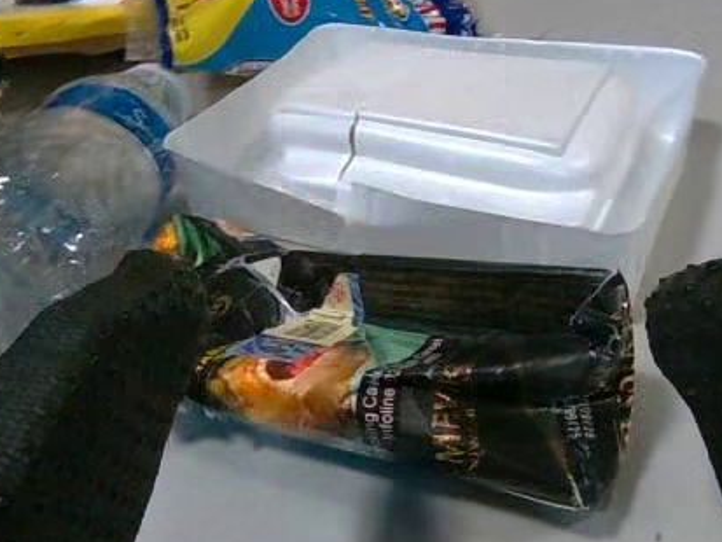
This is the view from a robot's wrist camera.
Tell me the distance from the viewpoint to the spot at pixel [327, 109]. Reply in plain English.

The camera is 21.8 centimeters from the spot at pixel [327, 109].

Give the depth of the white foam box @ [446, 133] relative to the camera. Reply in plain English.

Estimated at 19.4 centimeters.

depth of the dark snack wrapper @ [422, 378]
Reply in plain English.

Looks like 13.7 centimeters.

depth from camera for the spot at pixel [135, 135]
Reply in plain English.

I'd say 20.9 centimeters.

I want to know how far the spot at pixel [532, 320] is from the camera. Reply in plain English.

Somewhere near 14.0 centimeters.

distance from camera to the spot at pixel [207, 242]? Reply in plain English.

About 19.1 centimeters from the camera.

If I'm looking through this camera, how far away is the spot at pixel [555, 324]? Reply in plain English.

Roughly 13.8 centimeters from the viewpoint.

